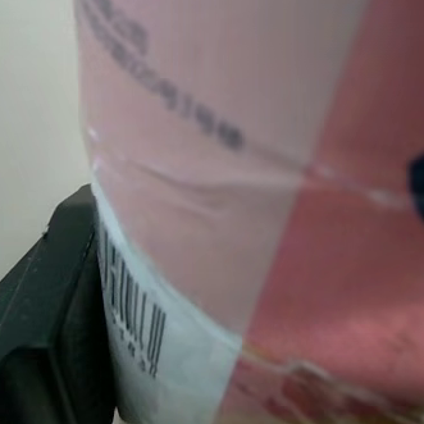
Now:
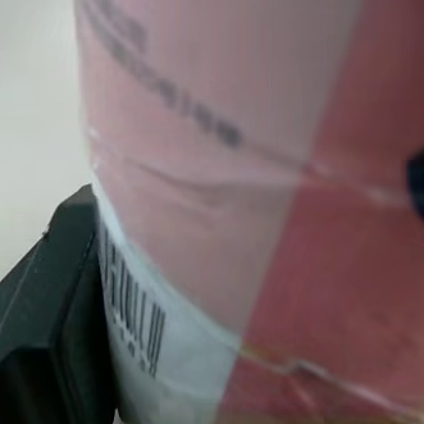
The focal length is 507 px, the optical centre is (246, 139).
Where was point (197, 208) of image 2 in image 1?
moved
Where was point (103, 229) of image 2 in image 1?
on the gripper
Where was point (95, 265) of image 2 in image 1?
on the gripper
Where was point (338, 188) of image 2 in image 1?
moved
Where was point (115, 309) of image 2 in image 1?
on the gripper
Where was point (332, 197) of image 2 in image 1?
moved
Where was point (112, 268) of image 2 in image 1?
on the gripper
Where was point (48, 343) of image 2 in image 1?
on the gripper
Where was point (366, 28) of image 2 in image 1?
moved
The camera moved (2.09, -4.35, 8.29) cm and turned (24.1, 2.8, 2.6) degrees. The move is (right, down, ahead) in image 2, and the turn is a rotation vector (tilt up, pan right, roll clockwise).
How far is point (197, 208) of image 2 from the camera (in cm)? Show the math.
Match in image 1: it moved, so can't triangulate
Depth by eye ≈ 5.6 cm
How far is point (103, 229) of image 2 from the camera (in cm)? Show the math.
Match in image 1: it moves with the camera, so can't triangulate
Depth by eye ≈ 6.5 cm
